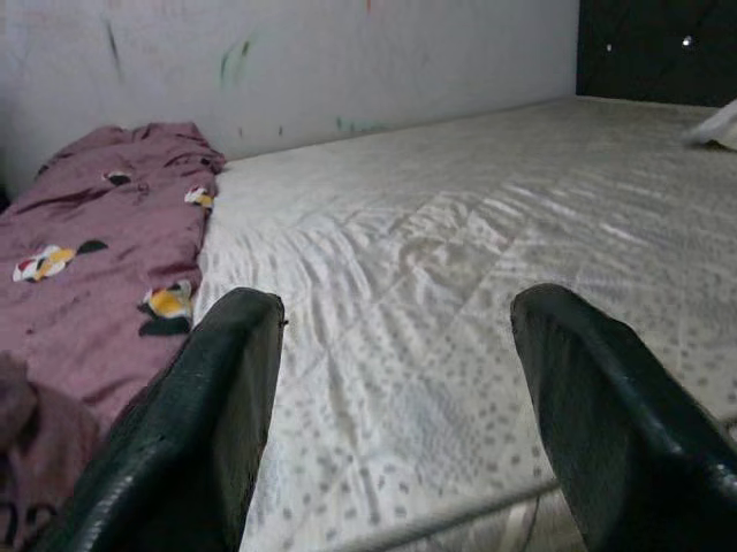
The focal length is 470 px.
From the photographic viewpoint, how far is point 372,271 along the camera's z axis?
1.948 feet

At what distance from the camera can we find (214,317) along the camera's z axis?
82mm

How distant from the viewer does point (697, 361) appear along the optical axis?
1.213 feet

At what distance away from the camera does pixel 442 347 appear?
43.0 cm

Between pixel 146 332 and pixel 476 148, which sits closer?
pixel 146 332

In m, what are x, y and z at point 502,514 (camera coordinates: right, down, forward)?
(0.081, 0.147, 0.281)

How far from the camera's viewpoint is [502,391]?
0.369 metres

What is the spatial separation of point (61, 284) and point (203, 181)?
0.464 meters

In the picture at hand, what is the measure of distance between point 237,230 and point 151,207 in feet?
0.809

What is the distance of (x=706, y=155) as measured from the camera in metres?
0.835

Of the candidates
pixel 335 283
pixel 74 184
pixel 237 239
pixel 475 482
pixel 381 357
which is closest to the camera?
pixel 475 482

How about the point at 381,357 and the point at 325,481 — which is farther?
the point at 381,357

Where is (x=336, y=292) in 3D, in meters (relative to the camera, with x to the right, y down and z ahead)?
(-0.038, 0.026, 0.557)

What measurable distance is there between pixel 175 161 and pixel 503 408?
3.515 feet

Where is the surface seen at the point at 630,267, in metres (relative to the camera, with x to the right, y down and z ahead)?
(0.289, -0.004, 0.514)

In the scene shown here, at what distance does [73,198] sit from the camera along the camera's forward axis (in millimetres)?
1005

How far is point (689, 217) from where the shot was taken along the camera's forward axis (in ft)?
2.002

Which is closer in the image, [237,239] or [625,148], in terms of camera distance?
[237,239]

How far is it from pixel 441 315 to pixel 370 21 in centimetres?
117.9

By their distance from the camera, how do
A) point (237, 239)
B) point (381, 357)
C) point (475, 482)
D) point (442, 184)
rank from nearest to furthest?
point (475, 482) → point (381, 357) → point (237, 239) → point (442, 184)

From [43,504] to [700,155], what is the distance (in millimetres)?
1032

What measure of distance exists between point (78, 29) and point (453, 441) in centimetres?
138.7

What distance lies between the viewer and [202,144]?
4.253 ft
